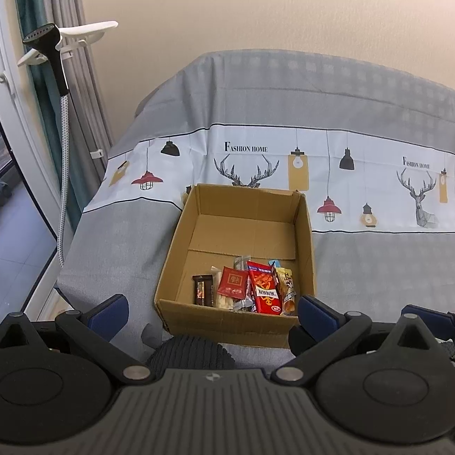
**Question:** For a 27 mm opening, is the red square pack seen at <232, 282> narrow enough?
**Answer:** No.

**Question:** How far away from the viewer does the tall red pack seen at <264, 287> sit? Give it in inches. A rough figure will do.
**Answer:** 21

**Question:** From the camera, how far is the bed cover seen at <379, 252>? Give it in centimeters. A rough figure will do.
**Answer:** 64

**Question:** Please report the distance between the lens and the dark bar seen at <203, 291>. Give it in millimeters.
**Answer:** 550

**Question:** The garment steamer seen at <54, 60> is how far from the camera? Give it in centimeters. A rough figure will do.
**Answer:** 55

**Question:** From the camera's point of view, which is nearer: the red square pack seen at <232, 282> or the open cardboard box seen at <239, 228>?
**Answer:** red square pack

